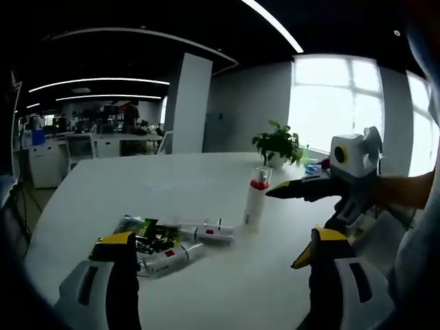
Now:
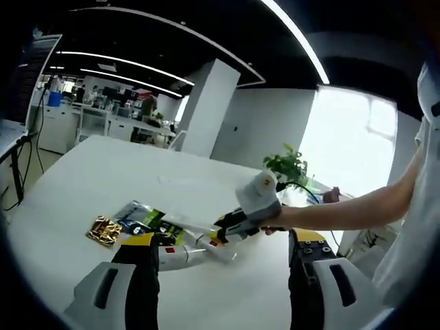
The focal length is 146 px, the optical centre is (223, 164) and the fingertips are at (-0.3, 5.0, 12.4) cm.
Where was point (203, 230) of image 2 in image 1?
[198, 225]
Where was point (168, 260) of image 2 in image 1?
[170, 263]
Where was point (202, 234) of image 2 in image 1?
[197, 227]
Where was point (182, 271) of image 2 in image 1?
[185, 269]
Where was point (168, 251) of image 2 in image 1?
[168, 255]
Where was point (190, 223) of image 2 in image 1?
[184, 221]
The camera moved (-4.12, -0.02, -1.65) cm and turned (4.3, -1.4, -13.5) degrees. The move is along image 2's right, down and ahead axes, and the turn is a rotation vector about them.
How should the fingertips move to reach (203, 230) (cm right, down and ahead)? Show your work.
Match in image 1: (198, 225)
Lens distortion: too large to triangulate
Depth by eye ≈ 31.6 cm
Right of the camera ≈ -4.8 cm
Down from the camera ≈ 15.4 cm
From the fingertips = (right, down, depth) − fingertips = (-4.8, 15.4, 31.6) − (-0.3, 5.0, 12.4) = (-4.5, 10.4, 19.2) cm
Would the fingertips close on that exact spot? no
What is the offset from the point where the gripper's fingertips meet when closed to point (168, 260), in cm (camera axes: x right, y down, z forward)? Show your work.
Match in image 1: (170, 263)
Lens distortion: too large to triangulate
Depth by eye ≈ 19.9 cm
Right of the camera ≈ -9.4 cm
Down from the camera ≈ 16.4 cm
From the fingertips = (right, down, depth) − fingertips = (-9.4, 16.4, 19.9) − (-0.3, 5.0, 12.4) = (-9.1, 11.4, 7.5) cm
Would the fingertips close on that exact spot? no
